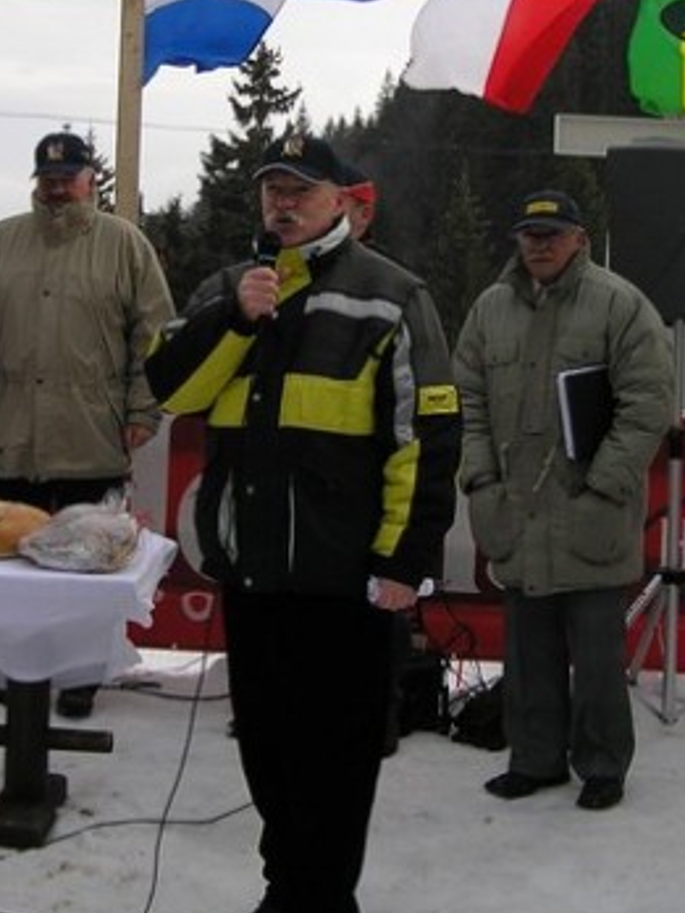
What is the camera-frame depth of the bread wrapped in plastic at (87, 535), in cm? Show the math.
Opposite edges: (19, 555), (141, 528)
True span across the line of sight ≈ 32.1 cm
Span in the image = √((141 − 19)² + (555 − 528)²) = 125 px
Focal length ≈ 1490 px
Distance from the camera = focal length × true span ÷ span in the image = 1490 × 32.1 ÷ 125 = 382.6 cm
